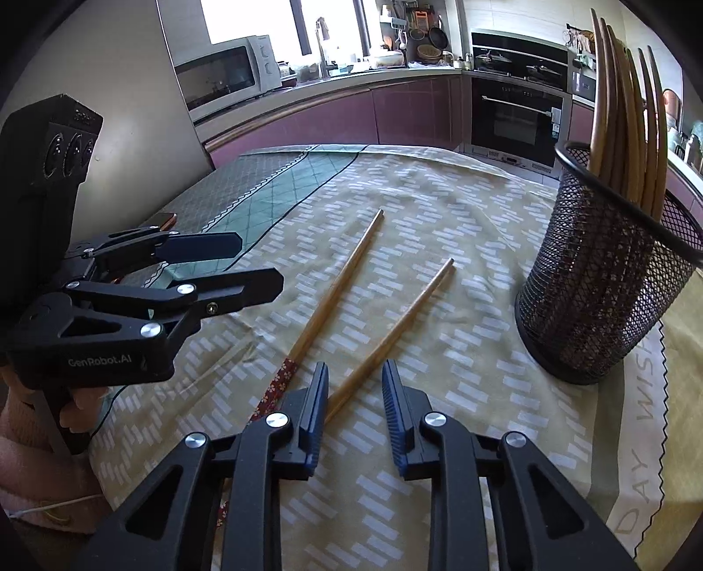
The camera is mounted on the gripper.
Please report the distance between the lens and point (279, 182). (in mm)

Maybe 290 mm.

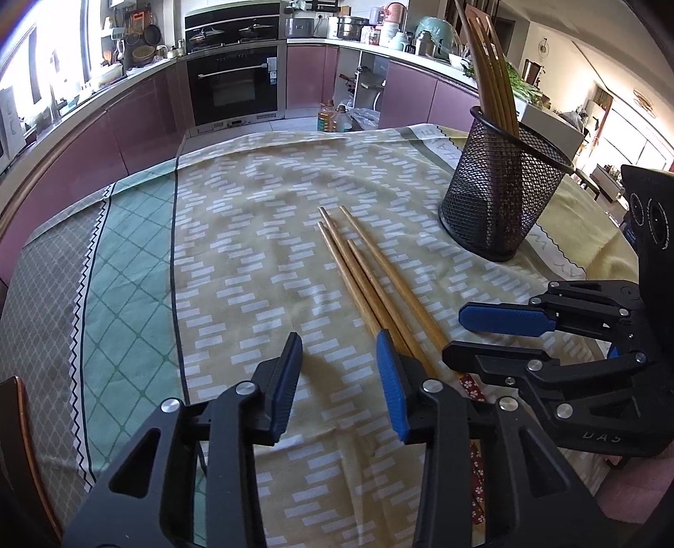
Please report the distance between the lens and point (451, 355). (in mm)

Maybe 118 mm.

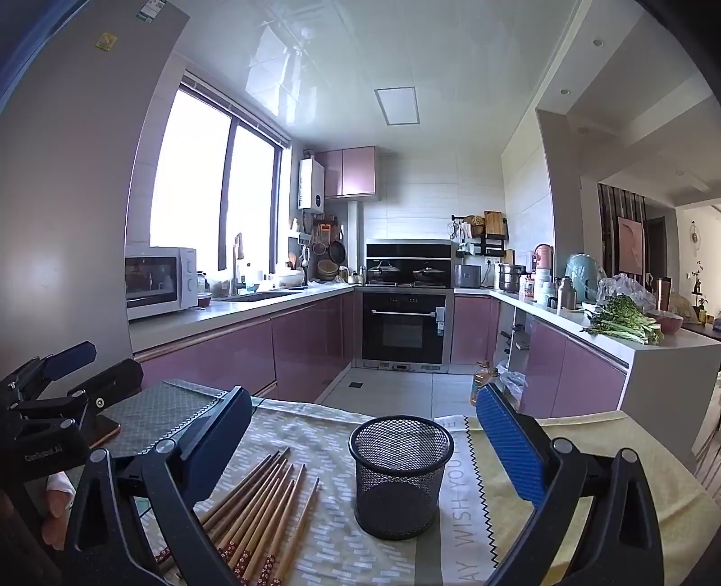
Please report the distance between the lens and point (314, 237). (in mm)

Maybe 2801 mm.

